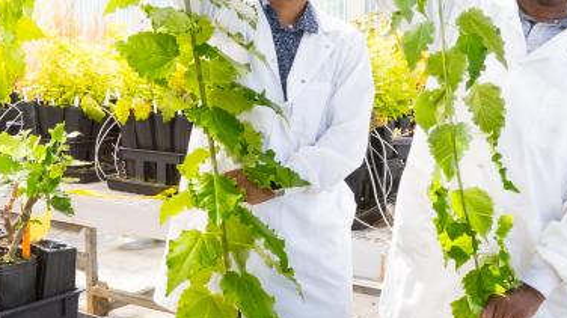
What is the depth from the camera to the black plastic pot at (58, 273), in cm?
146.7
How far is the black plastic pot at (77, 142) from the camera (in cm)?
310.4
